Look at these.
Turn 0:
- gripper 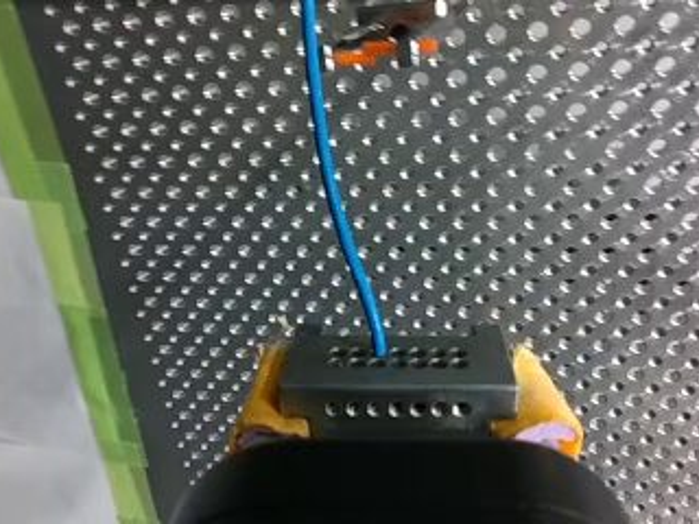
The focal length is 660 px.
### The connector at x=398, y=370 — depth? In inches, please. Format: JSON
{"answer_in": 4.6}

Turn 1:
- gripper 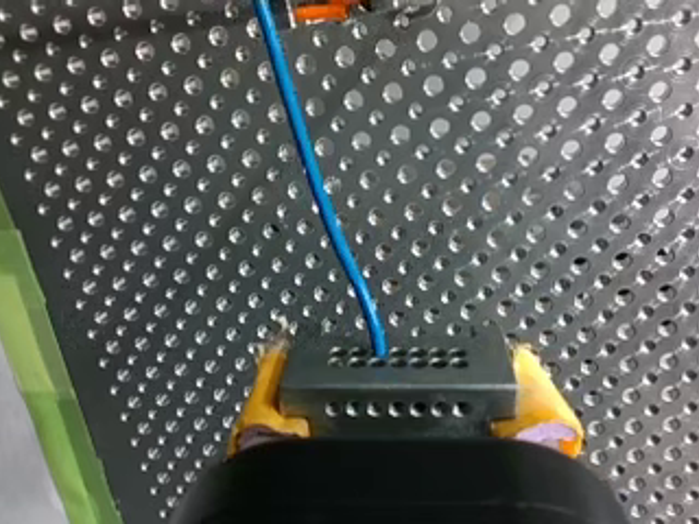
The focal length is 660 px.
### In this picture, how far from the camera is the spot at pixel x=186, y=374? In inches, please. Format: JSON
{"answer_in": 16.2}

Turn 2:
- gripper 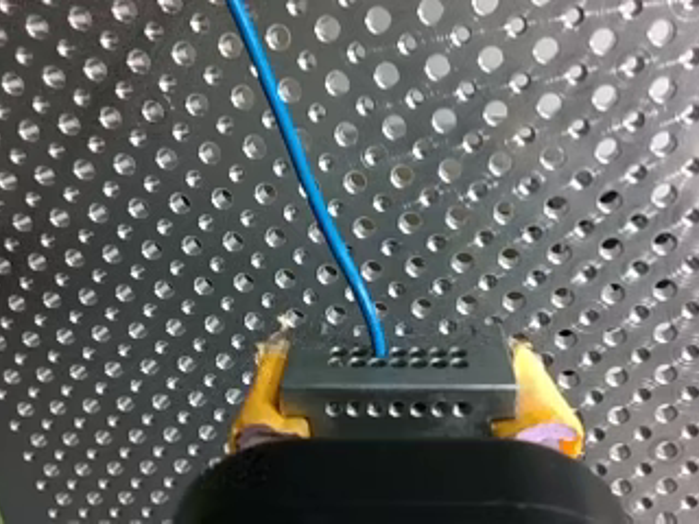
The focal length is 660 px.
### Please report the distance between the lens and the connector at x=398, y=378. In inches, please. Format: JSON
{"answer_in": 4.6}

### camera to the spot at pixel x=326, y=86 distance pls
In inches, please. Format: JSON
{"answer_in": 10.4}

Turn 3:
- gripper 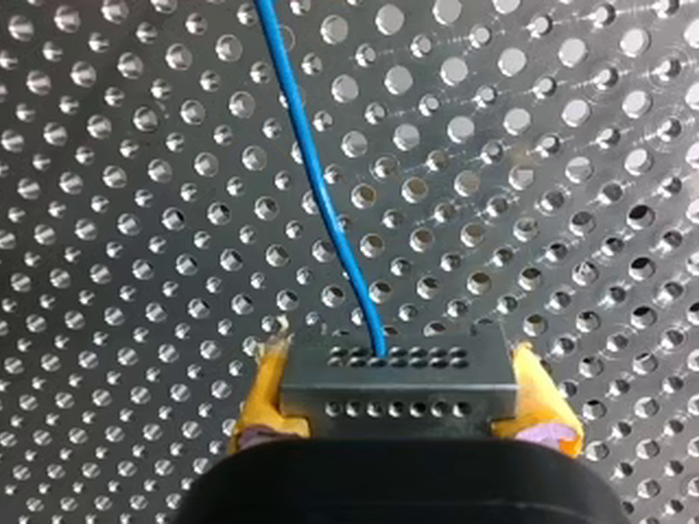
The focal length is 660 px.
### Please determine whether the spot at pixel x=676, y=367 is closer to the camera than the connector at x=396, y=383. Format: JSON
{"answer": false}

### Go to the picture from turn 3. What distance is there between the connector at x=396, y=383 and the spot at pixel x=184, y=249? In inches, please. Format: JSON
{"answer_in": 7.2}

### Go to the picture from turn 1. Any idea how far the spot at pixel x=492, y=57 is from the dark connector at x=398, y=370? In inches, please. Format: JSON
{"answer_in": 8.9}

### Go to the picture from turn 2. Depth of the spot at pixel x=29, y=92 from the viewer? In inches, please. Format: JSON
{"answer_in": 11.5}

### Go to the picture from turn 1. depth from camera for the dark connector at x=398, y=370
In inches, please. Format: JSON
{"answer_in": 4.6}

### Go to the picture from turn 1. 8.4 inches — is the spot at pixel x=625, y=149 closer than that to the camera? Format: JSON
{"answer": false}

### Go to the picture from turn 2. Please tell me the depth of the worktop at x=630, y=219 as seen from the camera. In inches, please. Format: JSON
{"answer_in": 10.2}

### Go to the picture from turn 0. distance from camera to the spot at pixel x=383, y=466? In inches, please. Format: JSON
{"answer_in": 3.1}

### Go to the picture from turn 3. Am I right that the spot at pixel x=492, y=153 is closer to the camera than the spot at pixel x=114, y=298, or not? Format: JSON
{"answer": true}

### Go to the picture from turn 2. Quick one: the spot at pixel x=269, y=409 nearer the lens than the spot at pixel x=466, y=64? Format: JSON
{"answer": true}

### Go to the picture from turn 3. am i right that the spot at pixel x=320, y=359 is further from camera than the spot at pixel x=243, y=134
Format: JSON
{"answer": false}

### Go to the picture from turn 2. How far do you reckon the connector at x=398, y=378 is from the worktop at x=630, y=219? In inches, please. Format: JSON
{"answer_in": 7.1}

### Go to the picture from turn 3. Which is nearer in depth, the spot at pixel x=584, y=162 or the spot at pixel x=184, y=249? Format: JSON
{"answer": "spot at pixel x=584, y=162"}

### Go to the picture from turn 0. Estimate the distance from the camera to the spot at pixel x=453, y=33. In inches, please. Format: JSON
{"answer_in": 13.0}

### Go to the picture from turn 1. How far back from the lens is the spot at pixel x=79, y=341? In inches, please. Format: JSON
{"answer_in": 16.5}

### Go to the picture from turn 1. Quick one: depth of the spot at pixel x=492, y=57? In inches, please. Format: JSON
{"answer_in": 12.0}

